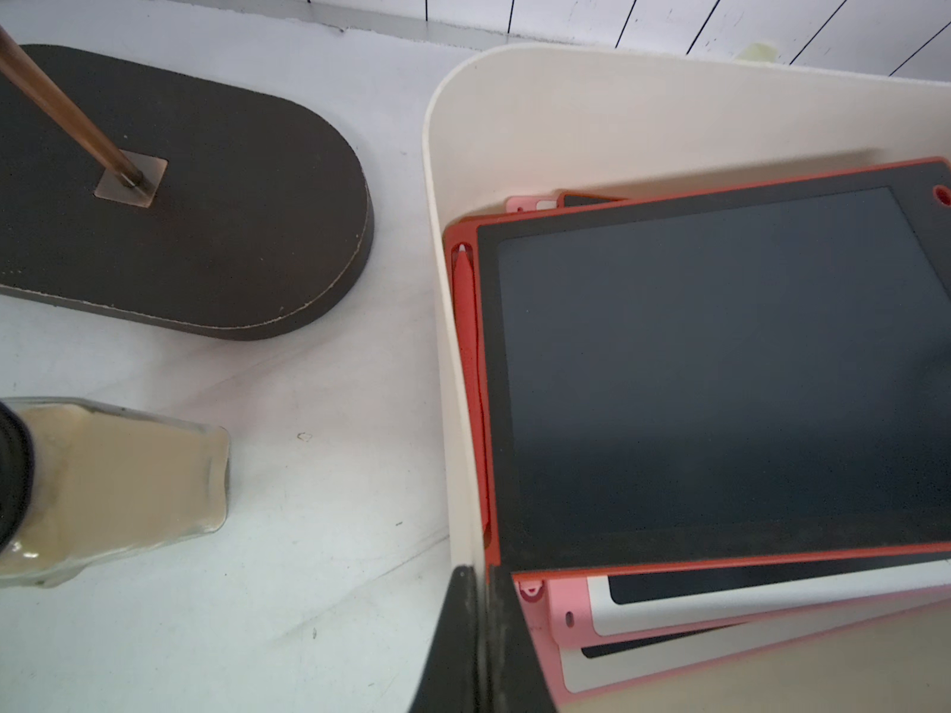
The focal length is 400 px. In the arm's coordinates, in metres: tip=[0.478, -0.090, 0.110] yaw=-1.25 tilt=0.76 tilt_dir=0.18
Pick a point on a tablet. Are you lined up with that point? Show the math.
Tablet: pixel (743, 365)
Going straight down, the gripper lands at: (443, 534)
Gap right in the picture ≈ 0.099 m
Gap up in the picture ≈ 0.058 m
Picture right, in the arm's axes = (cos(yaw), sin(yaw)) = (cos(-1.25), sin(-1.25)) = (0.315, -0.949)
Picture up, in the arm's axes = (-sin(yaw), cos(yaw)) = (0.949, 0.315)
Move = gap right × picture right + gap up × picture up = 0.099 × (0.315, -0.949) + 0.058 × (0.949, 0.315) = (0.086, -0.076) m
Target = tip + move = (0.478, -0.090) + (0.086, -0.076) = (0.564, -0.166) m
Distance to move = √(0.086² + (-0.076)²) = 0.115 m
Lined up (within 0.02 m)? 0.115 ≥ 0.02, so no
